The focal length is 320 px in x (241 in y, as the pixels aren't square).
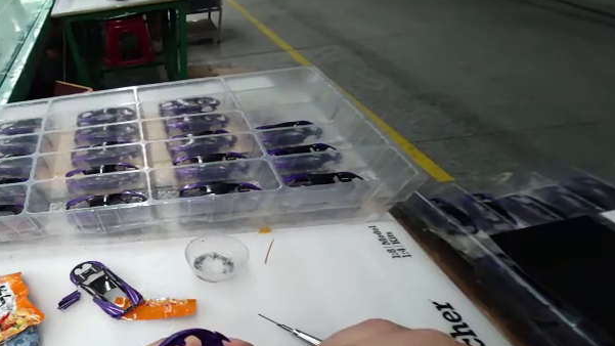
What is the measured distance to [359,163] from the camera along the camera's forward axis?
51.2cm

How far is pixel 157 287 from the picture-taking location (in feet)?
1.029

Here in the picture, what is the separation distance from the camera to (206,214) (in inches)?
14.65

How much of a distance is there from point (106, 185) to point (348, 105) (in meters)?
0.356

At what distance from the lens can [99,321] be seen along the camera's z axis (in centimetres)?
25.0

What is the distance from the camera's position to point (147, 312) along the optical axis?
275mm

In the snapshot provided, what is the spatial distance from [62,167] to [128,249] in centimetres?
19.7

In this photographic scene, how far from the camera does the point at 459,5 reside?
9.834 ft

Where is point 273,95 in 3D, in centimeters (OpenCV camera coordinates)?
(-6.6, -18.2, 68.3)

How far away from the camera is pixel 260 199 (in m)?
0.405

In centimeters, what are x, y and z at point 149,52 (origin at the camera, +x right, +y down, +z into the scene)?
(-107.7, -117.5, 241.7)

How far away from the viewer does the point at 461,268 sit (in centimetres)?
63.2

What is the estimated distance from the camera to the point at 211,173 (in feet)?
1.400

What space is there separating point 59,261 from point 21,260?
52mm

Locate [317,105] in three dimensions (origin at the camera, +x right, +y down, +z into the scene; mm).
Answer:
(7, -133, 612)
